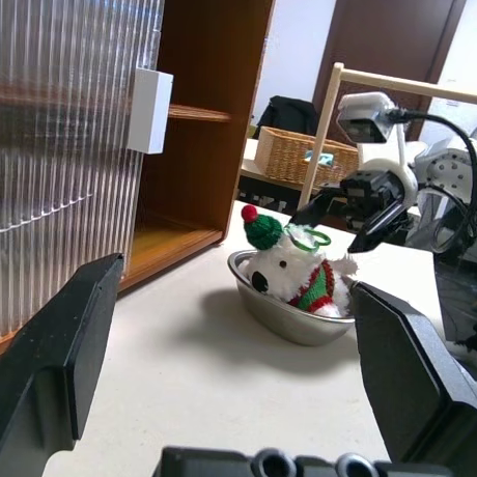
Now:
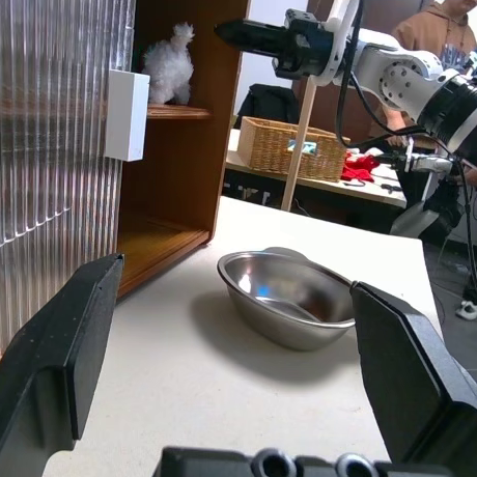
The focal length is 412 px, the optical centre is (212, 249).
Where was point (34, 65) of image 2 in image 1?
[68, 59]
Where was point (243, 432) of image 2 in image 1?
[244, 418]
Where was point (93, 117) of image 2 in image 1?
[119, 111]
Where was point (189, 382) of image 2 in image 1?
[195, 369]
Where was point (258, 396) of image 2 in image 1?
[261, 386]
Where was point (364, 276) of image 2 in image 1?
[373, 283]
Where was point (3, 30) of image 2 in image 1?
[42, 25]
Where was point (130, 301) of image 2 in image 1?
[141, 292]
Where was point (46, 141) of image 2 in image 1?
[73, 130]
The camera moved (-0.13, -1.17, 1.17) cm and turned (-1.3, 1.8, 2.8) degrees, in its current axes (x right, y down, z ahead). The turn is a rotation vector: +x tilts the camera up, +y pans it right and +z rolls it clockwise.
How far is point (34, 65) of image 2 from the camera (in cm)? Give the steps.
In image 1: (68, 59)
Lens distortion: small
Without the rotation = (68, 59) rotated by (1.3, -1.8, -2.8) degrees = (42, 53)
Parallax in y = 53 − 65 = -12 px
Pixels from centre = 53 − 249 = -196 px
Depth = (focal length × move down − pixels from centre × move ahead) / parallax = (412 × (-1.17) − (-196) × 1.17) / (-12) = (-482.04 − (-229.32)) / (-12) = -252.72 / (-12) = 21.1 cm
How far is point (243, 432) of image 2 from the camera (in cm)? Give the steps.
In image 1: (244, 418)
Lens distortion: small
Without the rotation = (244, 418) rotated by (1.3, -1.8, -2.8) degrees = (239, 405)
Parallax in y = 405 − 432 = -27 px
Pixels from centre = 405 − 249 = 156 px
Depth = (focal length × move down − pixels from centre × move ahead) / parallax = (412 × (-1.17) − 156 × 1.17) / (-27) = (-482.04 − 182.52) / (-27) = -664.56 / (-27) = 24.6 cm
